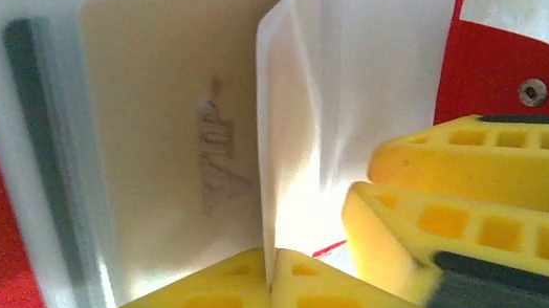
Viewing the camera frame correctly, on which side of the gripper is the grey card at (41, 144), right or left?

left

Which way would a fan aimed from the grey card at (41, 144) at the tan card at (163, 138) push the air, left or right as seen by the camera?

right

Would swinging the camera left bring the tan card at (163, 138) closer to the middle of the image?

yes

